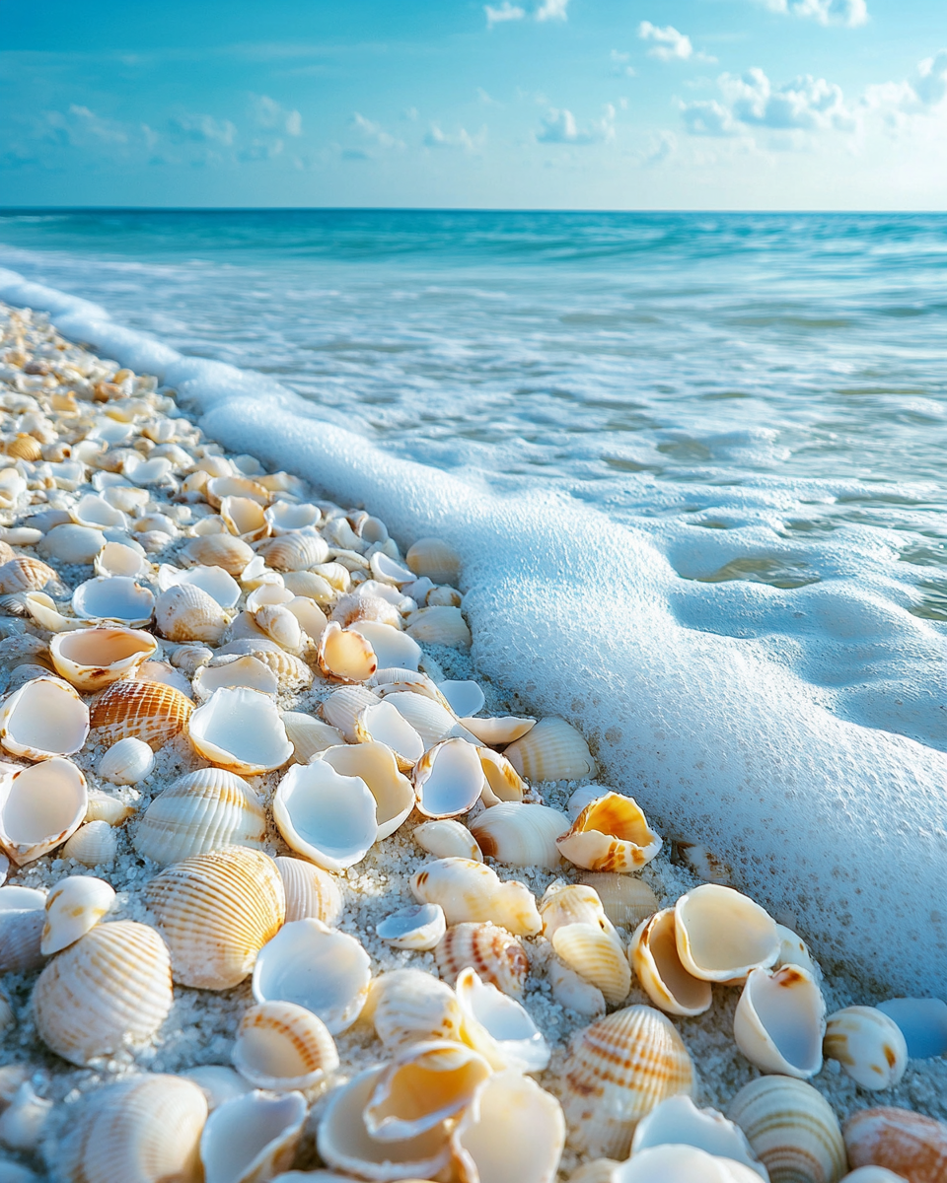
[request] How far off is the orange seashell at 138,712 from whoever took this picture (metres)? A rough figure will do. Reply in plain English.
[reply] From where the picture was taken, the orange seashell at 138,712 is about 0.41 metres away.
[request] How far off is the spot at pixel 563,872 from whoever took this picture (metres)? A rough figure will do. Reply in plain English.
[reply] From where the picture was taken, the spot at pixel 563,872 is about 0.40 metres away.
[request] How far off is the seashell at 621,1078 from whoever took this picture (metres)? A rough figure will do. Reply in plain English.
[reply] From where the picture was taken, the seashell at 621,1078 is about 0.30 metres away.
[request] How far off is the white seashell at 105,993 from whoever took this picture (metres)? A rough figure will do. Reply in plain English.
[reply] From where the picture was taken, the white seashell at 105,993 is about 0.30 metres away.
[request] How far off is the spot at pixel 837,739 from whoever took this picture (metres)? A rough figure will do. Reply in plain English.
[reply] From where the picture was taken, the spot at pixel 837,739 is about 0.46 metres away.
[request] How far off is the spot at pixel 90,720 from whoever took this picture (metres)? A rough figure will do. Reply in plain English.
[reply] From where the picture was taken, the spot at pixel 90,720 is about 0.41 metres away.
